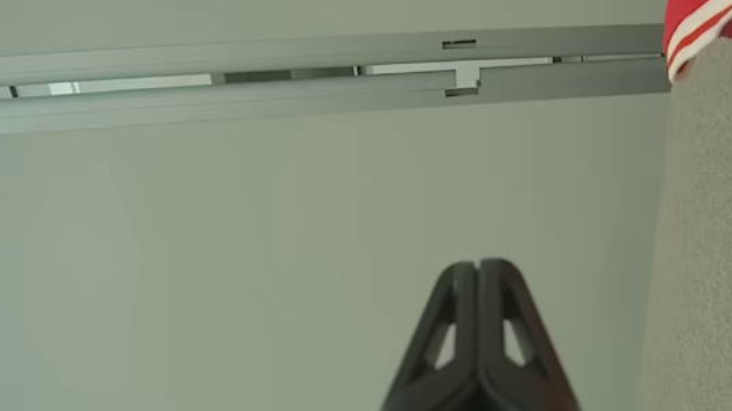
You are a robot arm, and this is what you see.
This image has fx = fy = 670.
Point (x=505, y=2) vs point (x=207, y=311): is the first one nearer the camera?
yes
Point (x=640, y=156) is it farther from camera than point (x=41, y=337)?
no
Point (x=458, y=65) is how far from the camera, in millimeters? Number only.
565
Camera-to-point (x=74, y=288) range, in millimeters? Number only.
699
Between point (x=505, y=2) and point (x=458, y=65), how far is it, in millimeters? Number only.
66
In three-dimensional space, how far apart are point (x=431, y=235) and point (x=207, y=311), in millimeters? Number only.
239
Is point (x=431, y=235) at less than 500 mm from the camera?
no
